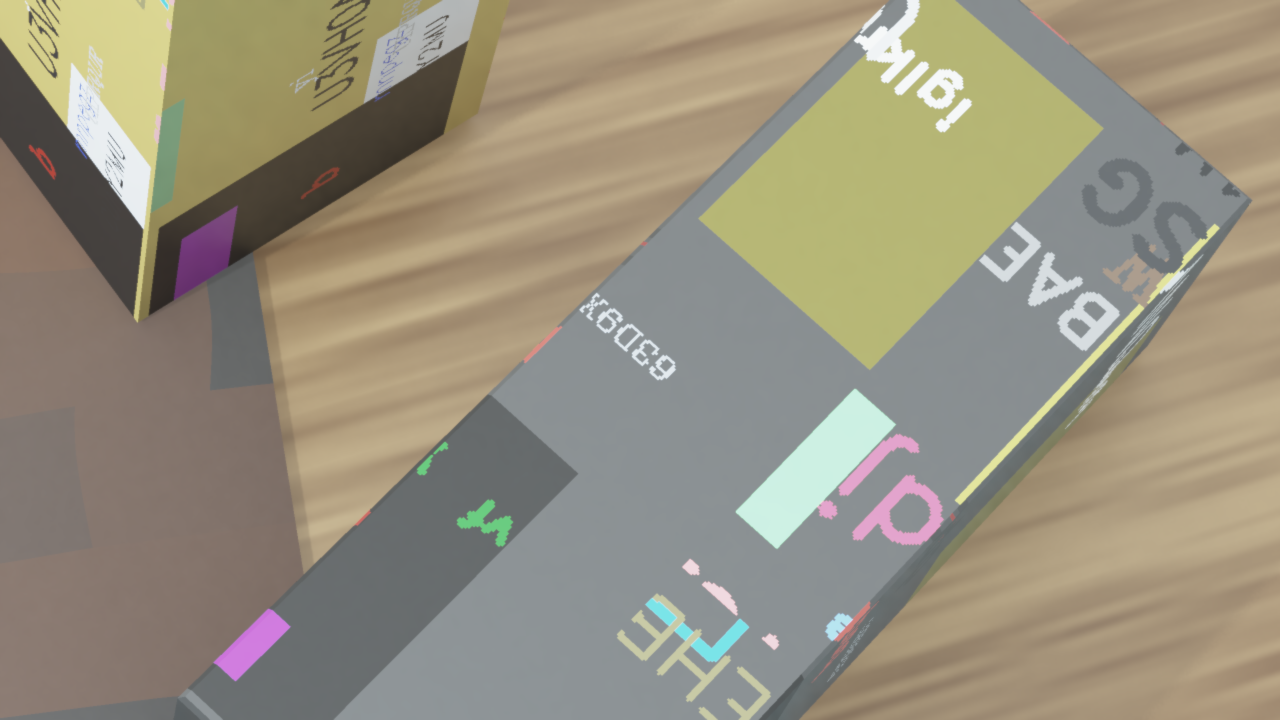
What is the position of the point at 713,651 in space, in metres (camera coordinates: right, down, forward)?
(0.011, 0.045, 0.628)

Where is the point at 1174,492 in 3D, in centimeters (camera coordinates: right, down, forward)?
(9.6, 2.4, 72.5)

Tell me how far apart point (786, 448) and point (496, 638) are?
5.7 centimetres

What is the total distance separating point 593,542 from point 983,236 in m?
0.086

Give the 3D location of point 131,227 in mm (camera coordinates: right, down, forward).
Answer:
(-85, -22, 674)

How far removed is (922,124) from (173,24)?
0.136 meters

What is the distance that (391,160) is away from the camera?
0.719 m

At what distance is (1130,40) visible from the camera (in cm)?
75.9

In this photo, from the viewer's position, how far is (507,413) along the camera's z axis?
63.7 cm

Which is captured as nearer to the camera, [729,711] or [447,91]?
[729,711]

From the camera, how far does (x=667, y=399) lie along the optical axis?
642 millimetres

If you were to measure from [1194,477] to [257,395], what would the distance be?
0.554 feet

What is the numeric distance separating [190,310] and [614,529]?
0.111m

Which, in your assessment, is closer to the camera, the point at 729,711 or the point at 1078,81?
the point at 729,711

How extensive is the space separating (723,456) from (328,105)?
3.65 inches

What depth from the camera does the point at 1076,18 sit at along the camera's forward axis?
2.489 feet

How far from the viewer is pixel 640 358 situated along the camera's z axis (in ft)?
2.114

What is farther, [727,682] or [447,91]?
[447,91]

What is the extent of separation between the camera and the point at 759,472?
640 millimetres

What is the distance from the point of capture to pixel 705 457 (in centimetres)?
64.0

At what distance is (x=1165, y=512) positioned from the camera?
72.3 centimetres
